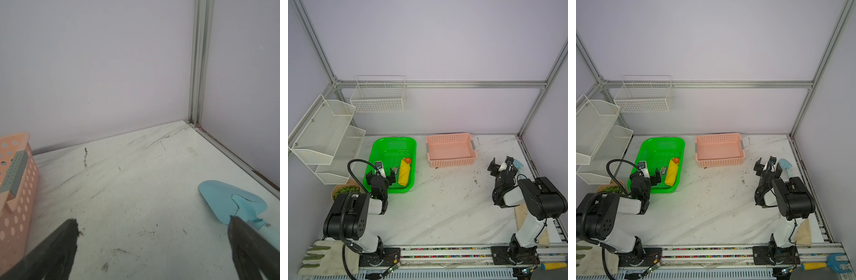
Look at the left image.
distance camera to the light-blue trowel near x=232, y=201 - 20.2 cm.
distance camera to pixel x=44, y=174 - 31.8 cm.
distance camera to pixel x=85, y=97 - 38.5 cm.
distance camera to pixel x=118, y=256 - 19.2 cm.
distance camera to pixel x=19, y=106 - 35.6 cm.
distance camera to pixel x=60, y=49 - 32.9 cm.
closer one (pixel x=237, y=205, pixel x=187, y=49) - Pixel x=237, y=205.
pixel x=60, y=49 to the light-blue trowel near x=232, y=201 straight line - 40.1 cm.
